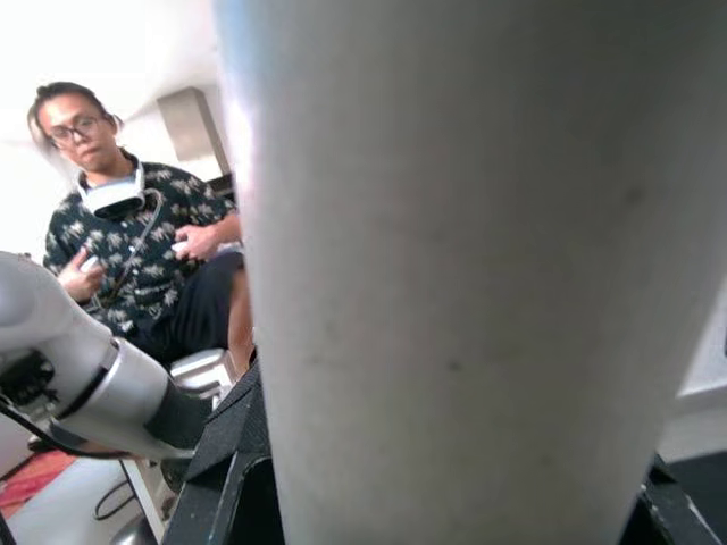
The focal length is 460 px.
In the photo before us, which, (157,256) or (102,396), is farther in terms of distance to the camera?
(157,256)

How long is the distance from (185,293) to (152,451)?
0.896 metres

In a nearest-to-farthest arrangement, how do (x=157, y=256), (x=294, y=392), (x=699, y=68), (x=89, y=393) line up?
(x=699, y=68) < (x=294, y=392) < (x=89, y=393) < (x=157, y=256)

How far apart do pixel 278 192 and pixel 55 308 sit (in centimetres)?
30.1

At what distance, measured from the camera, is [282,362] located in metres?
0.058

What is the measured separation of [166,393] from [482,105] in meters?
0.350

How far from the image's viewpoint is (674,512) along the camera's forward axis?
0.202 feet

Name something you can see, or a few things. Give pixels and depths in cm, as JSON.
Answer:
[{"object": "seated person", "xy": [126, 260], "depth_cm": 120.4}]

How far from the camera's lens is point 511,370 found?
0.156 ft

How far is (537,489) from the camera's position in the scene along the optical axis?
0.178ft

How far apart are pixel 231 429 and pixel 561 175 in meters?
0.057

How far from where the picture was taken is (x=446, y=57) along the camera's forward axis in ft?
0.125

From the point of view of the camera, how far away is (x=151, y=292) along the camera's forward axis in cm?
119.7

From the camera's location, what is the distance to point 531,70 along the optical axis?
1.47 inches

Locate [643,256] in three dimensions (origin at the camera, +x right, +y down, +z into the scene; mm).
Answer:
(27, -1, 43)

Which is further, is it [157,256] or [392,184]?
[157,256]

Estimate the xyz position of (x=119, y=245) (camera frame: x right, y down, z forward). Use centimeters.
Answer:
(-63.7, -6.1, 120.8)

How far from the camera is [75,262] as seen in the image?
3.962ft
